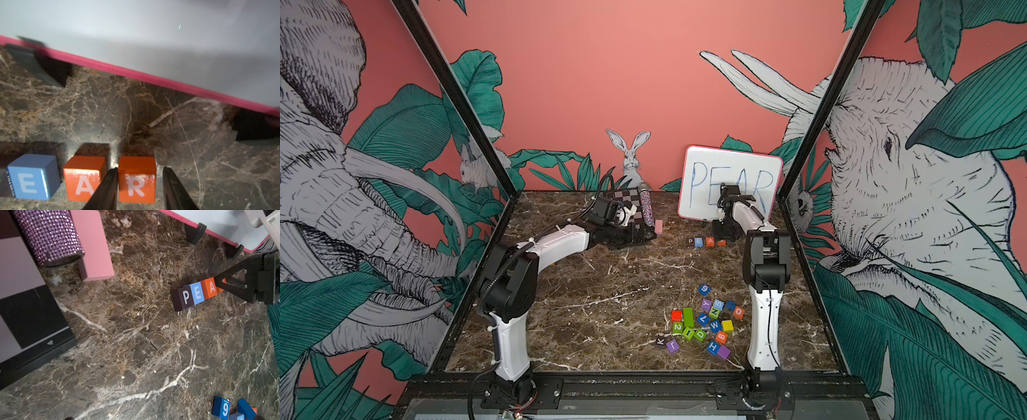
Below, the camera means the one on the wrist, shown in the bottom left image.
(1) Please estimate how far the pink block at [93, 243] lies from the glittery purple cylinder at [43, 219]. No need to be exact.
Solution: About 47 millimetres.
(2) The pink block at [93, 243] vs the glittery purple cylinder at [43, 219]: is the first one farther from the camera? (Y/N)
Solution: Y.
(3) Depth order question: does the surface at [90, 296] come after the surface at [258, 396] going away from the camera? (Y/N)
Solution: N.
